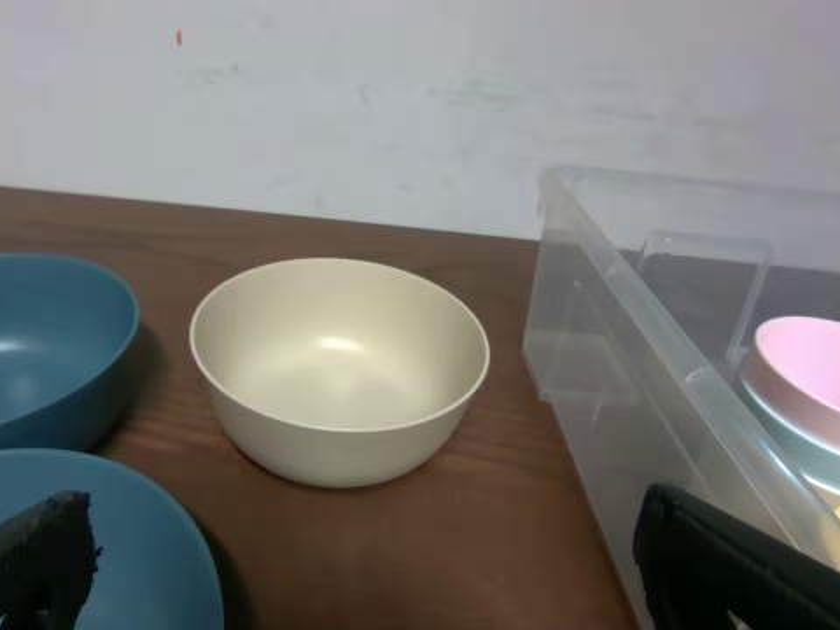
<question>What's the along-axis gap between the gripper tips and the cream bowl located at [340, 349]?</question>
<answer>The cream bowl located at [340, 349]: 27.8 cm.</answer>
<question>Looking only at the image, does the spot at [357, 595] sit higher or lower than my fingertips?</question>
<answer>The spot at [357, 595] is lower in the image.</answer>
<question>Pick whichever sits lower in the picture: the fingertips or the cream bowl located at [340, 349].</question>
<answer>The fingertips are lower in the picture.</answer>
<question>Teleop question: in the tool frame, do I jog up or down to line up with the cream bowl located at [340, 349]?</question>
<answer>Move the gripper down.</answer>
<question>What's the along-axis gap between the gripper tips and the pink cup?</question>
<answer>The pink cup: 13.9 cm.</answer>
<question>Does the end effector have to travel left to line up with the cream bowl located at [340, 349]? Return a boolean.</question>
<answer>True</answer>
